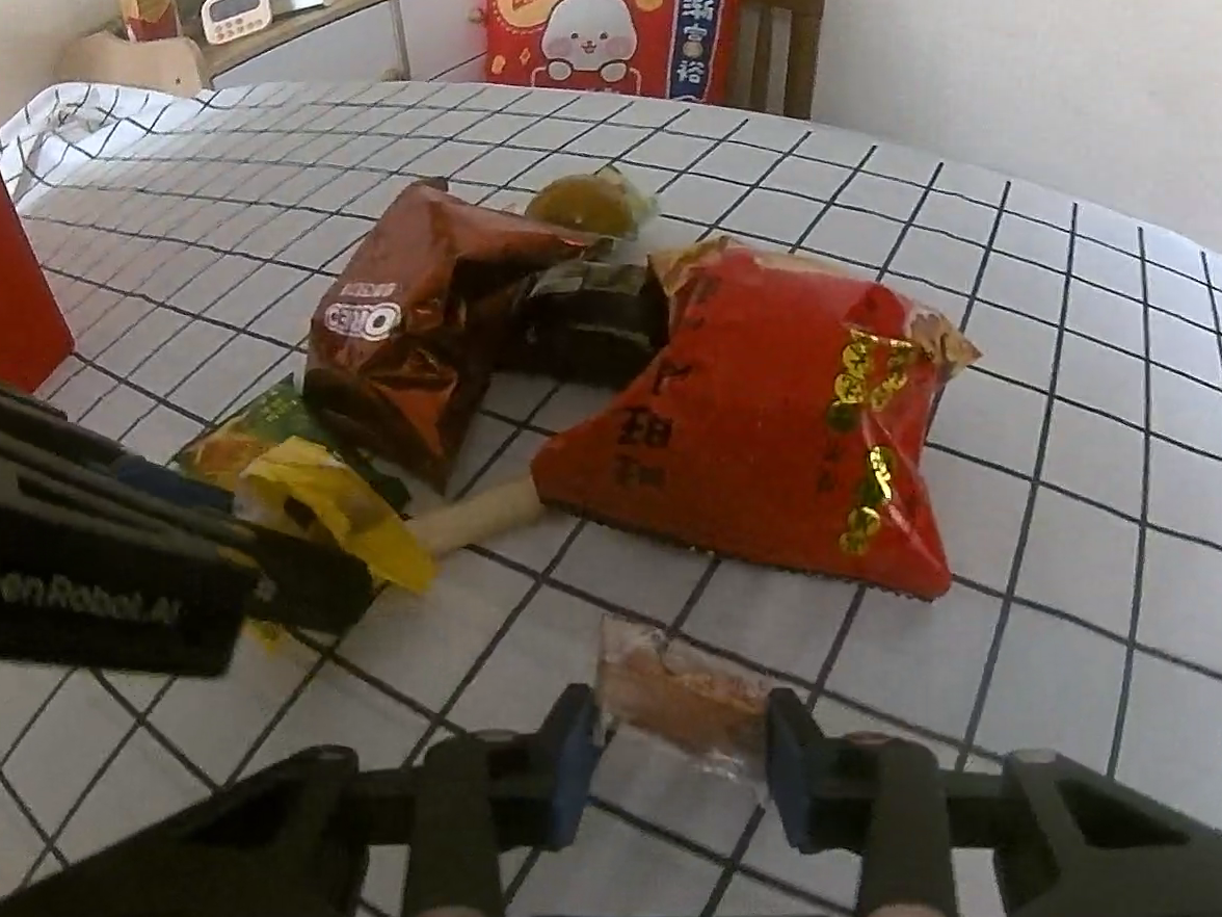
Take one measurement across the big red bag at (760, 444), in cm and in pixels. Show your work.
Real size ≈ 7.3 cm
Endpoints: (733, 558), (804, 266)
Size in pixels = √((804 − 733)² + (558 − 266)²) = 301 px
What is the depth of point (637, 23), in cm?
80.6
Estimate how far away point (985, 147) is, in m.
0.877
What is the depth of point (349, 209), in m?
0.342
